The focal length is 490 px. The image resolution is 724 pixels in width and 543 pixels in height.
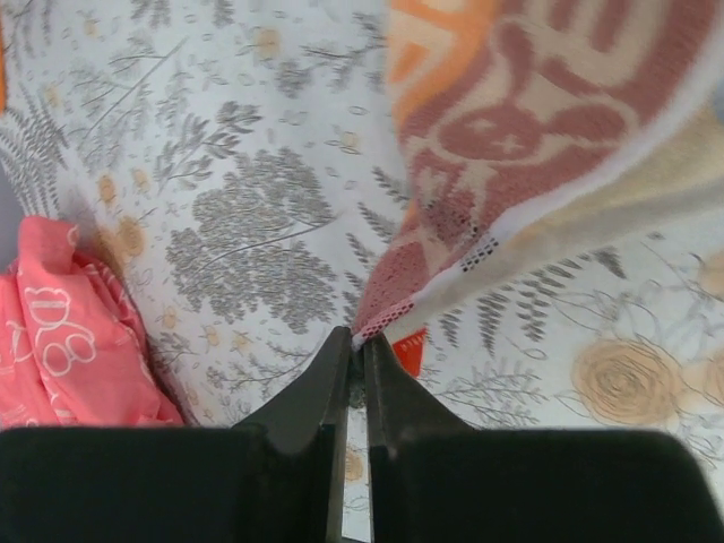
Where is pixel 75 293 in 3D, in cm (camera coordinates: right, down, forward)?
(-20.0, 1.6, 34.0)

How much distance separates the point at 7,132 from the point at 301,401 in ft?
1.50

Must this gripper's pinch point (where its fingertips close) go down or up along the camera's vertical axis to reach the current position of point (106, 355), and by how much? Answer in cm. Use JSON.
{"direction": "down", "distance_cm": 4.1}

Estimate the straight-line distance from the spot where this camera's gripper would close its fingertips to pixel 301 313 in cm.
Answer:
13.8

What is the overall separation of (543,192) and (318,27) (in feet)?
0.43

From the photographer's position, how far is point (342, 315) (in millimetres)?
265

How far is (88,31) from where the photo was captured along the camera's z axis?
1.031 ft

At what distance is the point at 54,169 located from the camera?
0.39 meters

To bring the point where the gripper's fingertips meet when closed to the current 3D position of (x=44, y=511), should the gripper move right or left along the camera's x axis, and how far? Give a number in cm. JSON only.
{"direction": "left", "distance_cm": 1.9}

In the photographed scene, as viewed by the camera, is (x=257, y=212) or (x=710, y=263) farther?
(x=257, y=212)

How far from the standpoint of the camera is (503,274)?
0.20 m

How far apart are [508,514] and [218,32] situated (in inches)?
10.97

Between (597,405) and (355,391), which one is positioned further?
(597,405)

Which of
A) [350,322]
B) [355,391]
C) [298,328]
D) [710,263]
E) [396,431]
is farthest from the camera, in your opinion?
[298,328]

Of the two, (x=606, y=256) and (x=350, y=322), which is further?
(x=350, y=322)

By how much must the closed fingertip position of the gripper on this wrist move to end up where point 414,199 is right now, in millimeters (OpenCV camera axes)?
(23, -50, 51)

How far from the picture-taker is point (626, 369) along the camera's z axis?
7.56 inches

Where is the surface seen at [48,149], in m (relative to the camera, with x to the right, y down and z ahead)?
(-0.249, -0.096, 0.386)

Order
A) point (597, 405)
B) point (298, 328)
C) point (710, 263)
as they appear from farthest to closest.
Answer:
point (298, 328)
point (597, 405)
point (710, 263)

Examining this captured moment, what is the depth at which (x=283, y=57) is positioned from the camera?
238 millimetres

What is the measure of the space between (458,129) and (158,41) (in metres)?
0.20

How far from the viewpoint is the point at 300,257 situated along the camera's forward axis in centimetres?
27.0

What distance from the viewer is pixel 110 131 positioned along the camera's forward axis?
33.3 cm

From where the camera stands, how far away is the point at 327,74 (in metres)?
0.23

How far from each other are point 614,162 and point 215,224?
0.737 ft

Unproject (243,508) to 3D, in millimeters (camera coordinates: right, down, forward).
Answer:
(-8, 16, 32)

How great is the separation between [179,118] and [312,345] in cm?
15.7
